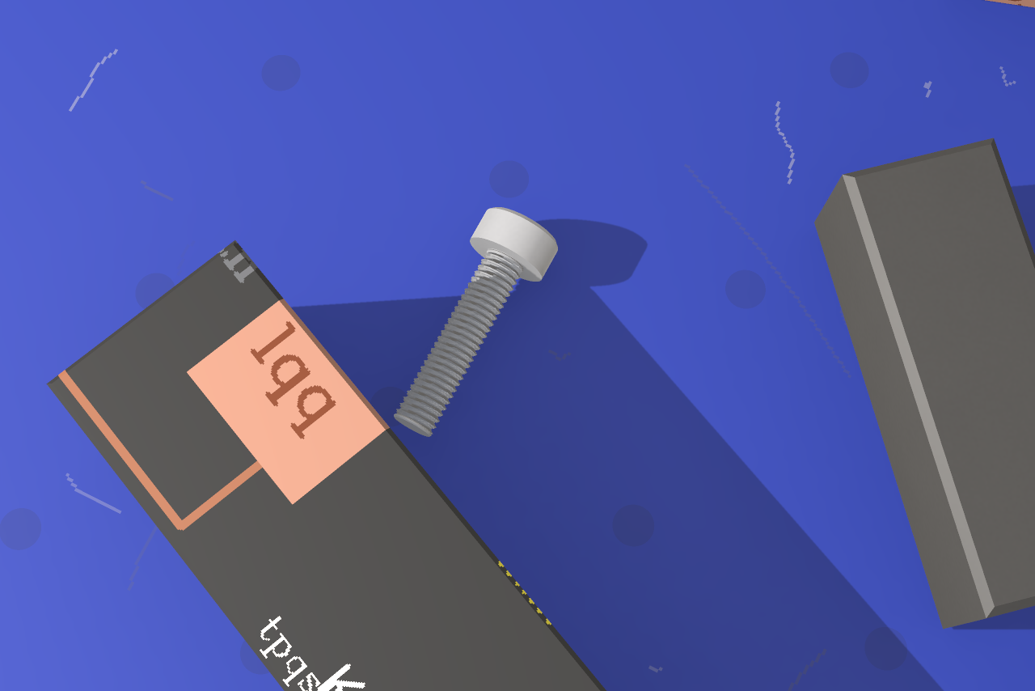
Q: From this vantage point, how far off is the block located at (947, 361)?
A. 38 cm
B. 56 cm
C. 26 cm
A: C.
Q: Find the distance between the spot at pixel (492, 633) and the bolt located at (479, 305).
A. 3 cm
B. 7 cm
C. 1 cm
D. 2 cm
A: B.
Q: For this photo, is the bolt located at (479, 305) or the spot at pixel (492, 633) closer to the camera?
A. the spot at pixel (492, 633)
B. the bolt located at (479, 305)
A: A.
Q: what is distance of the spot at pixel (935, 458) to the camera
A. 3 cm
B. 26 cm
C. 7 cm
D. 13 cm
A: B.
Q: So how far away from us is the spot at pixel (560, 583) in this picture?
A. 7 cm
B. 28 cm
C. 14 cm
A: B.
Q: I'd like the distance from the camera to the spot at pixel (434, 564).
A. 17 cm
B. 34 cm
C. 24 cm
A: C.
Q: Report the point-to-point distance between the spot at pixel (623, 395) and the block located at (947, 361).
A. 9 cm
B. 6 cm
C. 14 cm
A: B.
